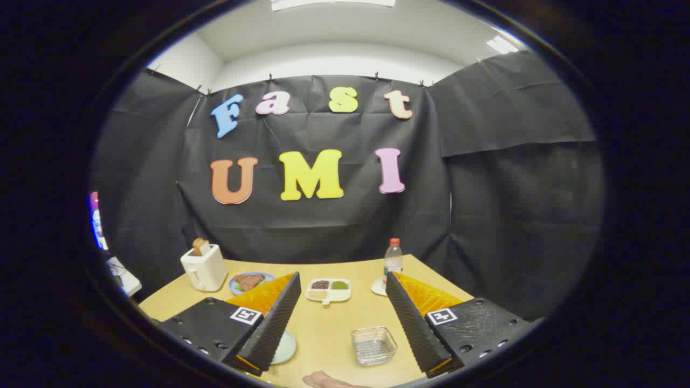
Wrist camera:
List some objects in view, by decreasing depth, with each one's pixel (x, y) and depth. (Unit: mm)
1. colorful foam letter: [397, 99]; 1020 mm
2. colorful foam letter: [391, 183]; 991 mm
3. colorful foam letter: [343, 100]; 983 mm
4. colorful foam letter: [324, 171]; 954 mm
5. colorful foam letter: [276, 103]; 910 mm
6. colorful foam letter: [223, 113]; 827 mm
7. colorful foam letter: [220, 191]; 821 mm
8. white plate: [378, 287]; 540 mm
9. plastic bottle: [393, 256]; 509 mm
10. brown meat: [247, 282]; 494 mm
11. white divided tray: [327, 296]; 491 mm

